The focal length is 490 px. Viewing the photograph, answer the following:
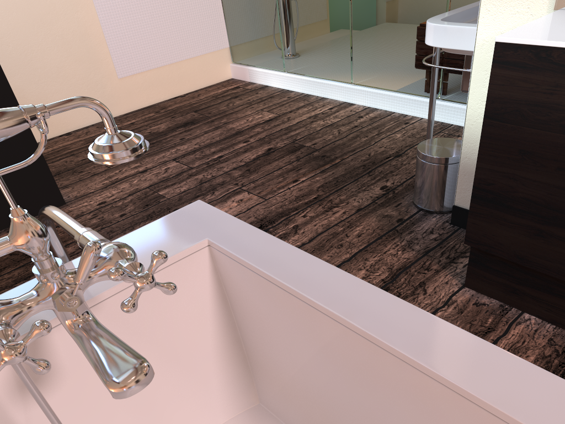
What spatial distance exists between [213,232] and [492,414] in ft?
1.87

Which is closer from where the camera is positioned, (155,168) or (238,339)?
(238,339)

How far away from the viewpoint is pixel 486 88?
1687 mm

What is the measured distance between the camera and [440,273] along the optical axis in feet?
5.98

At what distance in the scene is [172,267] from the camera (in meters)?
0.90

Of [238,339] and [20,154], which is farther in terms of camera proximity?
[20,154]

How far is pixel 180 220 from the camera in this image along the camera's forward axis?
1.00 m

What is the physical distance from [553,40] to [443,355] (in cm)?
89

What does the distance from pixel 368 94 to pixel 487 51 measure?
5.83ft

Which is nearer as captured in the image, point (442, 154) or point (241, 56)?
point (442, 154)

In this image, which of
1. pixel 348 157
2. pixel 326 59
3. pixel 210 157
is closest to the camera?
pixel 348 157

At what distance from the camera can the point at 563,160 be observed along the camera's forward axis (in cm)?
124

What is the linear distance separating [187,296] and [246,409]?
305mm

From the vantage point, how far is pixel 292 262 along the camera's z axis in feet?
2.75

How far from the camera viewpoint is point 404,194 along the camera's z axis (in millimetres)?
2337

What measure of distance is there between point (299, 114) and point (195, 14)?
1.33m

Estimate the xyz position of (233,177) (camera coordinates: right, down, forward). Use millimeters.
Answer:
(-270, -295, 2669)

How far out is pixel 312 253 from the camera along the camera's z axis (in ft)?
6.58

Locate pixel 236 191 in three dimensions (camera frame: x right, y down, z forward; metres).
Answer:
(-0.23, -0.20, 2.52)

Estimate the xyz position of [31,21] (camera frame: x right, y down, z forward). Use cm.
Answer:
(-162, -136, 316)

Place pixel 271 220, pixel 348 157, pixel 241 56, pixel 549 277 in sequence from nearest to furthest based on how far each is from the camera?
1. pixel 549 277
2. pixel 271 220
3. pixel 348 157
4. pixel 241 56

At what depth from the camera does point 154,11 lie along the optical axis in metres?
3.69

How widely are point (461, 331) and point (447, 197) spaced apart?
153 centimetres
